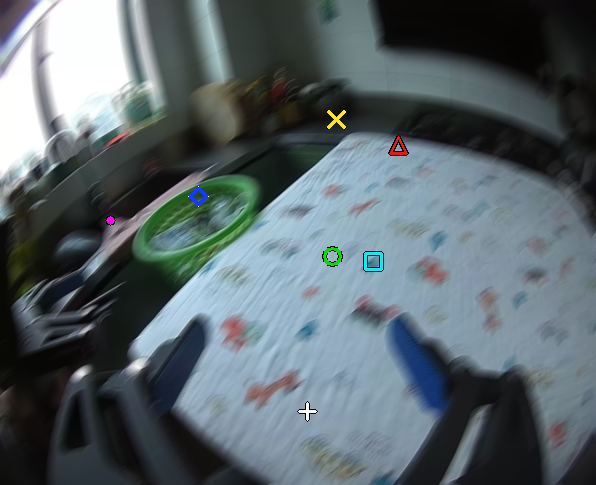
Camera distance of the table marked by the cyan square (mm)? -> around 261 millimeters
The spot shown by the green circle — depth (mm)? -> around 278 millimeters
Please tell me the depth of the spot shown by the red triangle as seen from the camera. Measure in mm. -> around 559 millimeters
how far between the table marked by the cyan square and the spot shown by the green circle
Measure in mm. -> around 50 millimeters
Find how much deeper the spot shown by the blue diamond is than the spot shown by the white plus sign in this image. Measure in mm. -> around 361 millimeters
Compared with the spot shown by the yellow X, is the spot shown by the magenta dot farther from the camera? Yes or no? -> no
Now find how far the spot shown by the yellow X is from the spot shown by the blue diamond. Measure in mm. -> around 774 millimeters
